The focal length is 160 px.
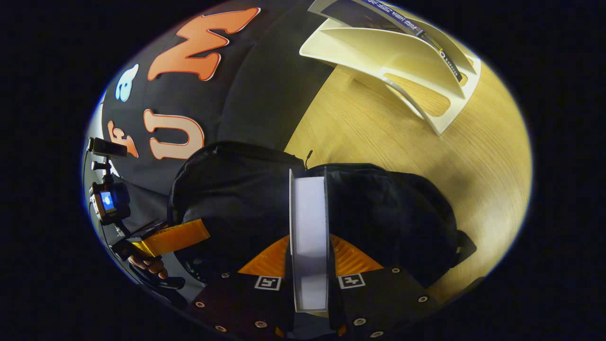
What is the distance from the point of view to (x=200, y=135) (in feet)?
1.65

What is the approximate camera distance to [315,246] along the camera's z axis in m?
0.11

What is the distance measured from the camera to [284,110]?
55.2 centimetres

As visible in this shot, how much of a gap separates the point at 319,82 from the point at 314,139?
0.27 m

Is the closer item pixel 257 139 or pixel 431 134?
pixel 431 134

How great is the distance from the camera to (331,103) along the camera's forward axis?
0.42 meters

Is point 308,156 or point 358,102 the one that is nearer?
point 358,102

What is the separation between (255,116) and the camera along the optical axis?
0.53m

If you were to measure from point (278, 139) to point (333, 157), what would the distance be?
0.39m

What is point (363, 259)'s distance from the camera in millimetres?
87

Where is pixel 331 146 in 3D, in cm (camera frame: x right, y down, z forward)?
(7.1, -8.5, 39.4)

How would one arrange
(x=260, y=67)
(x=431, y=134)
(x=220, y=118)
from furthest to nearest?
(x=220, y=118) > (x=260, y=67) > (x=431, y=134)

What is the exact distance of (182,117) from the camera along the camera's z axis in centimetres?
39.8

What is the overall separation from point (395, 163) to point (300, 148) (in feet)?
1.30

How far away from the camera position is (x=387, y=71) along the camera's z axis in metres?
0.22

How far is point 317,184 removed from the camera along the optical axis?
13.8cm

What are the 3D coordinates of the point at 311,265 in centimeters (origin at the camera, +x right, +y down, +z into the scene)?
(0.6, 8.5, 10.5)

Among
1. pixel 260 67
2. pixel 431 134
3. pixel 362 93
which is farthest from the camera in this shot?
pixel 260 67

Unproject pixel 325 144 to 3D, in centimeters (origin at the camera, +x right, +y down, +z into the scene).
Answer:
(5.9, -9.7, 42.0)

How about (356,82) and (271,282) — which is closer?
(271,282)

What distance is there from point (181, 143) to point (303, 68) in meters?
0.61

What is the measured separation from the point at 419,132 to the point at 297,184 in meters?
0.21

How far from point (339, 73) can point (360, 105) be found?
22.8cm
